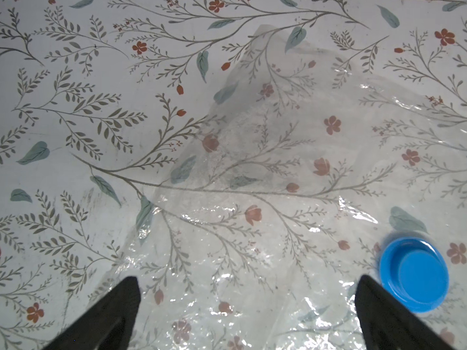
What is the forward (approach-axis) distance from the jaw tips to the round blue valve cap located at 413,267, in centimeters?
5.3 centimeters or so.
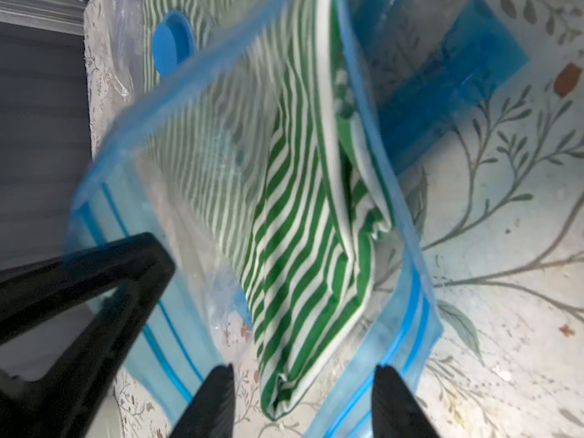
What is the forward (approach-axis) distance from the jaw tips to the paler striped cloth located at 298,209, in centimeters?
8.5 centimeters or so.
